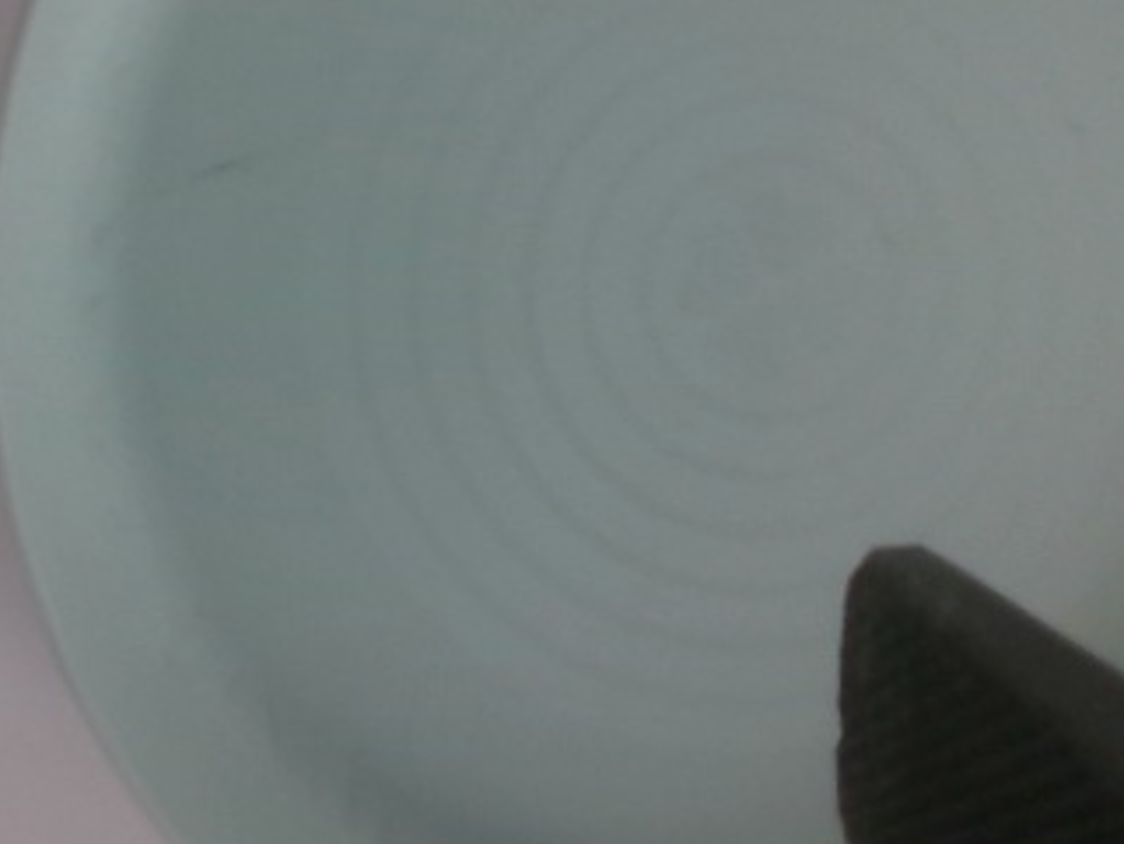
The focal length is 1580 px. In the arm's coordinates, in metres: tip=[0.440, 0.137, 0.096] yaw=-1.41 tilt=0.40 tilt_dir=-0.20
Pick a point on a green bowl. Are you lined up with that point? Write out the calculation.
Green bowl: at (702, 260)
Where the gripper would land: (279, 540)
Offset right in the picture: about 0.054 m
Offset up in the picture: about 0.031 m
Picture right, in the arm's axes = (cos(yaw), sin(yaw)) = (cos(-1.41), sin(-1.41)) = (0.160, -0.987)
Picture up, in the arm's axes = (-sin(yaw), cos(yaw)) = (0.987, 0.160)
Move = offset right * picture right + offset up * picture up = 0.054 * (0.160, -0.987) + 0.031 * (0.987, 0.160) = (0.039, -0.048) m
Goal = tip + move = (0.440, 0.137) + (0.039, -0.048) = (0.479, 0.089) m
Distance to move = sqrt(0.039^2 + (-0.048)^2) = 0.062 m
Lined up (within 0.02 m)? 0.062 >= 0.02, so no
